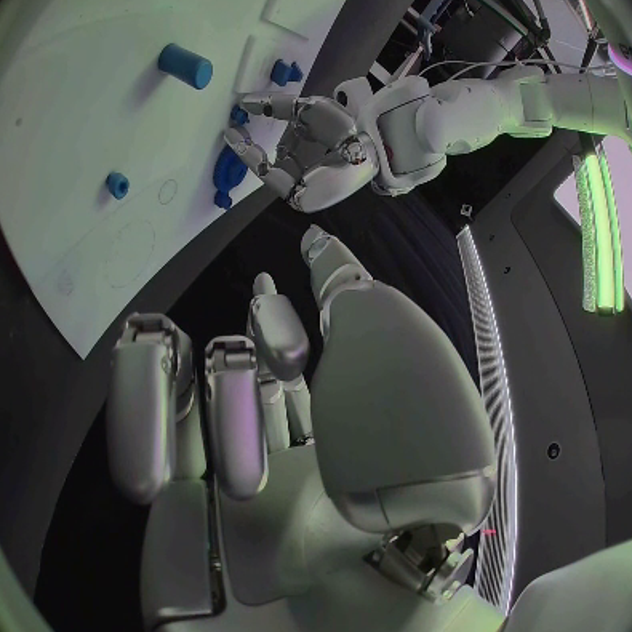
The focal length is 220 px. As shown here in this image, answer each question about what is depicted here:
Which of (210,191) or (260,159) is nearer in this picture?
(260,159)

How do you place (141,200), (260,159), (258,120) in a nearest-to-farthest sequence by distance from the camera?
(141,200)
(260,159)
(258,120)

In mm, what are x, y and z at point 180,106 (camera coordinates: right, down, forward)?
(-116, -141, 128)

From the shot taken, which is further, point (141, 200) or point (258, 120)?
point (258, 120)

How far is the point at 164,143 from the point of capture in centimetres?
13.8

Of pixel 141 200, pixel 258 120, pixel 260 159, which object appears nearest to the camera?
pixel 141 200

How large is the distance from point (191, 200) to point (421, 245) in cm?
200.2

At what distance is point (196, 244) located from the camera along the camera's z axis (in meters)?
0.290

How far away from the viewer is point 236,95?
0.176 meters

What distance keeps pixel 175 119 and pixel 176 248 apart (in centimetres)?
14.6

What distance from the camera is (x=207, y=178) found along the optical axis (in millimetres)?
226

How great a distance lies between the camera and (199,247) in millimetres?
304

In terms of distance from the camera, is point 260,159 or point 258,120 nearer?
point 260,159

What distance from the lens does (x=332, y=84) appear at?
1.192ft

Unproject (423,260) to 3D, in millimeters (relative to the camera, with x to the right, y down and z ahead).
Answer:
(935, -395, 1719)

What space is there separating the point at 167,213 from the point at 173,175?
0.038 m

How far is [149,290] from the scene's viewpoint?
23.1 centimetres

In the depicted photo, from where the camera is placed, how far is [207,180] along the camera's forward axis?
22.9 cm

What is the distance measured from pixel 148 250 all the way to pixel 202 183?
0.298 ft

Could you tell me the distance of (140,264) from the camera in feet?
0.628

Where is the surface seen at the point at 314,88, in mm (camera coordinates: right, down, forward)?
(-6, -340, 318)

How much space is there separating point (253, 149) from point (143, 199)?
0.116 metres

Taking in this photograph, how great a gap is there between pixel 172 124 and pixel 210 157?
78 mm
